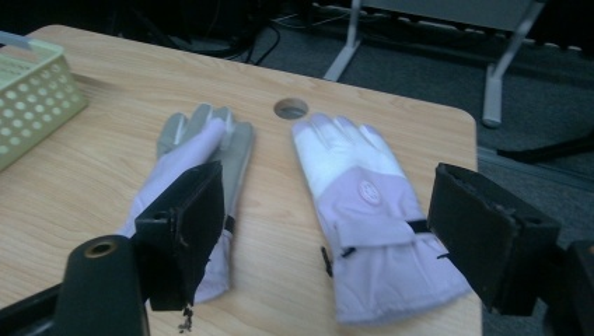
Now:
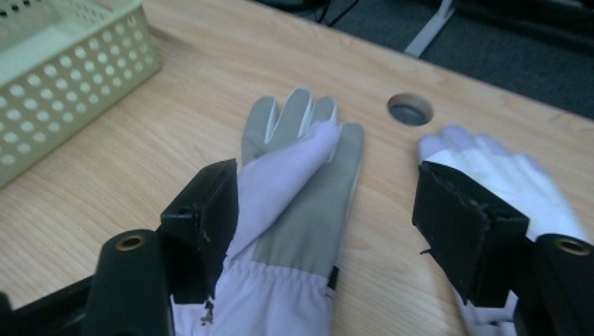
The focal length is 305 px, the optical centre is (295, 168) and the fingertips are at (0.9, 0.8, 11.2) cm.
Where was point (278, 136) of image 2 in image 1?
[185, 138]
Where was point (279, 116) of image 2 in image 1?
[186, 125]
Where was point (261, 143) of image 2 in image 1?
[171, 144]
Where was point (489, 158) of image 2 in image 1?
[339, 129]
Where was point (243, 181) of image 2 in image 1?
[156, 170]
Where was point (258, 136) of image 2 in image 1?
[169, 140]
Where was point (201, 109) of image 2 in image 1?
[124, 131]
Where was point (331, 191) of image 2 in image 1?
[226, 169]
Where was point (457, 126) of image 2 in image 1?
[321, 113]
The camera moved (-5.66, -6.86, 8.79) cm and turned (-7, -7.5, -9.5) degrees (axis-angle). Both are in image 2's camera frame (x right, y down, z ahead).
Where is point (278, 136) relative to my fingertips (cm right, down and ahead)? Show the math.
Match in image 1: (185, 138)
Lens distortion: small
Corrected for the turn = (185, 138) rotated by (7, 7.5, 9.5) degrees = (236, 87)
Disparity in y = 87 - 136 = -49 px
Pixels from centre = 87 - 168 = -81 px
Depth = (focal length × move down - pixels from centre × move ahead) / disparity = (305 × (-6.86) - (-81) × 8.79) / (-49) = (-2092.3 - (-711.99)) / (-49) = -1380.31 / (-49) = 28.2 cm
Right of the camera = (x - centre x) × depth / focal length = (278 - 295) × 28.2 / 305 = -1.6 cm
Down from the camera = (y - centre y) × depth / focal length = (136 - 168) × 28.2 / 305 = -3.0 cm
From the fingertips = (right, down, depth) - fingertips = (-1.6, -3.0, 28.2) - (0.9, 0.8, 11.2) = (-2.5, -3.8, 17.0) cm
Is that point where the fingertips would close? no
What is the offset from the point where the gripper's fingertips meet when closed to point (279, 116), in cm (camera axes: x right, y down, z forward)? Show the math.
Match in image 1: (186, 125)
Lens distortion: small
Corrected for the turn = (186, 125) rotated by (7, 7.5, 9.5) degrees = (238, 74)
Disparity in y = 74 - 116 = -42 px
Pixels from centre = 74 - 168 = -94 px
Depth = (focal length × move down - pixels from centre × move ahead) / disparity = (305 × (-6.86) - (-94) × 8.79) / (-42) = (-2092.3 - (-826.26)) / (-42) = -1266.04 / (-42) = 30.1 cm
Right of the camera = (x - centre x) × depth / focal length = (279 - 295) × 30.1 / 305 = -1.6 cm
Down from the camera = (y - centre y) × depth / focal length = (116 - 168) × 30.1 / 305 = -5.1 cm
From the fingertips = (right, down, depth) - fingertips = (-1.6, -5.1, 30.1) - (0.9, 0.8, 11.2) = (-2.5, -5.9, 18.9) cm
Is that point where the fingertips would close? no
